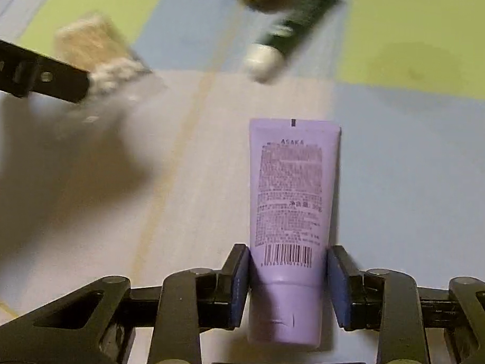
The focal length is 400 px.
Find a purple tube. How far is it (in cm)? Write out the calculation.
Location: (291, 201)
Edge pixels: (249, 231), (330, 234)
Apparent span = √((330 - 249)² + (234 - 231)²) = 81 px
True span ≈ 3.1 cm
Depth = focal length · true span / apparent span = 400 · 3.1 / 81 = 15.3 cm
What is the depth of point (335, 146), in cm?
19.2
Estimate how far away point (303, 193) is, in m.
0.158
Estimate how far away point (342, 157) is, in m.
0.195
